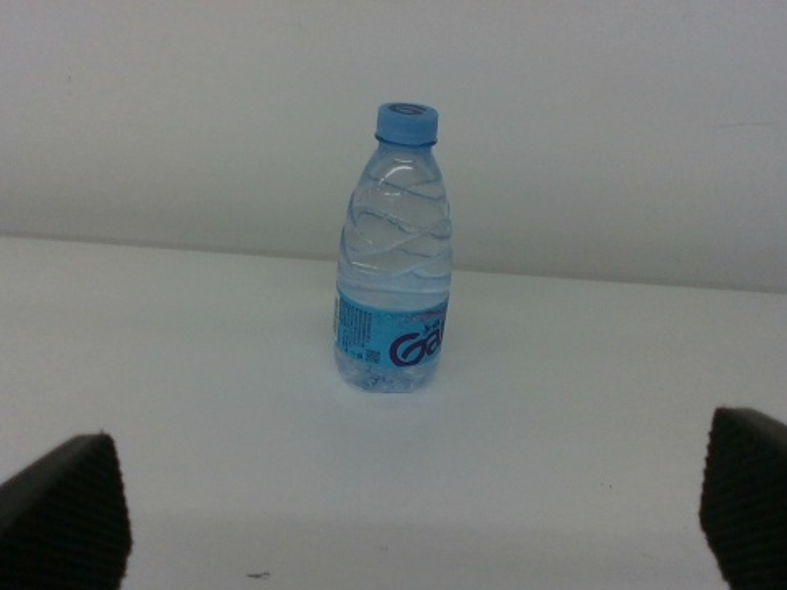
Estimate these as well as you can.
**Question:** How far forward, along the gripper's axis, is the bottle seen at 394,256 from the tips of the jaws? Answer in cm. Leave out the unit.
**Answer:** 27.0

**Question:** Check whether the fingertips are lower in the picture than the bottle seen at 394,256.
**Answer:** yes

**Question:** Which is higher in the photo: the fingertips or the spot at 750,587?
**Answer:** the fingertips

